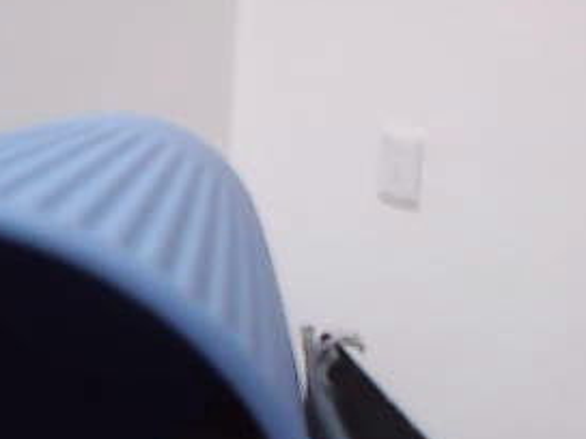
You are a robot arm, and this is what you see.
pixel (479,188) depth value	109.8 centimetres
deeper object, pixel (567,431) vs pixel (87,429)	Pixel (567,431)
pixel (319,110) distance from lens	130.2 centimetres
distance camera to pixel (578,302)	101.0 centimetres
